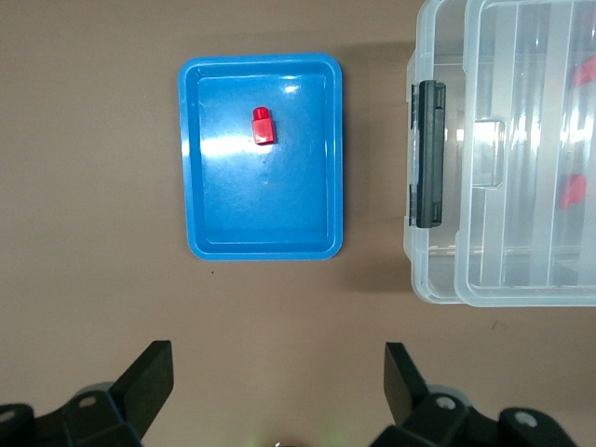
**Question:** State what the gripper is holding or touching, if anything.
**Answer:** Nothing.

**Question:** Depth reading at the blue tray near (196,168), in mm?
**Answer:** ~609 mm

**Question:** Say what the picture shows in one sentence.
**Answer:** A blue tray with a small red object in it sits on a tan surface beside a clear plastic container, with black gripper fingers at the bottom edge.

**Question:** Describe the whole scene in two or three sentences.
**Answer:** On a plain tan surface, a shallow blue tray holds one small red object. To its right is a clear plastic container with a black latch or handle, and red shapes are visible through it. Two open black gripper fingers reach in from the bottom corners.

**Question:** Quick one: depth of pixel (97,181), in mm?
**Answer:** ~632 mm

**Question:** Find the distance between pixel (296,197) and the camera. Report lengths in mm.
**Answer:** ~625 mm

